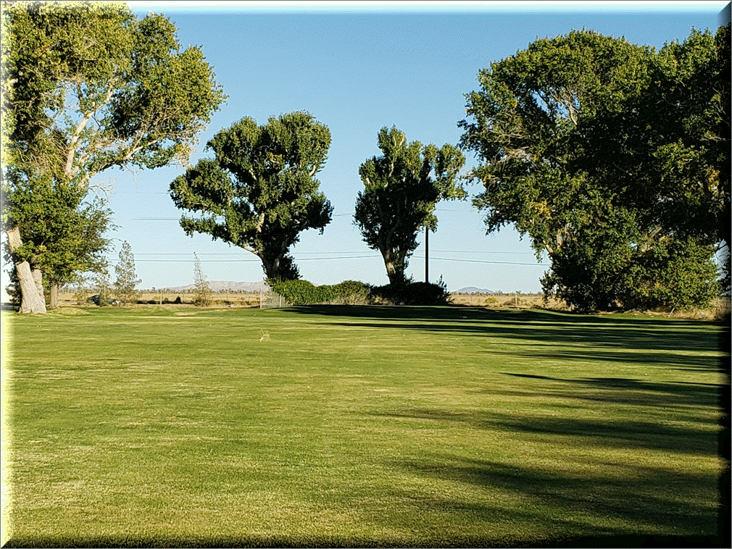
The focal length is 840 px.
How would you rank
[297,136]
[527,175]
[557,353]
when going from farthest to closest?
[297,136] → [527,175] → [557,353]

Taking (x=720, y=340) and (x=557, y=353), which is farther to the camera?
(x=720, y=340)

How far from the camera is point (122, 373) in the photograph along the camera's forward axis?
1405 cm

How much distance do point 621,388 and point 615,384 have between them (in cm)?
64

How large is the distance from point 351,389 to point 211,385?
208 centimetres

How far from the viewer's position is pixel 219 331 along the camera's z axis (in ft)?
91.8

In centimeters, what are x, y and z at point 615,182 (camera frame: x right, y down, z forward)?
(1213, -446, 4094)

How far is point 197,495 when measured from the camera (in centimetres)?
577

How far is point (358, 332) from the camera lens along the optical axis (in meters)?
28.0

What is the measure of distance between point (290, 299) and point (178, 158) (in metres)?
18.2

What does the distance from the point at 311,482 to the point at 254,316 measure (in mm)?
38315

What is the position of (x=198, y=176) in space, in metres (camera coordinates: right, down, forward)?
(-13.60, -7.99, 68.56)

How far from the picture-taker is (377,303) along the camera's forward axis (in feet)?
222

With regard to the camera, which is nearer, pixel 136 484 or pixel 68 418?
pixel 136 484

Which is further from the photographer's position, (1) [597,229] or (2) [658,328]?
(1) [597,229]

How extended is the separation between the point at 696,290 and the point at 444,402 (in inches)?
1558

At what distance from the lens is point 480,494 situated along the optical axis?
5836 mm

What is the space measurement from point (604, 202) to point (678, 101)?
38.6 feet

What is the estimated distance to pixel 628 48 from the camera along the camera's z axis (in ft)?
178

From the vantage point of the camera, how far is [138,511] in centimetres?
537

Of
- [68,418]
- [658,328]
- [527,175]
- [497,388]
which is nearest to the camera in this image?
[68,418]

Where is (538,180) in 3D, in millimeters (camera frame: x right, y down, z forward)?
(10554, -5755, 51656)

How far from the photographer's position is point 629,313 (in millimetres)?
48125
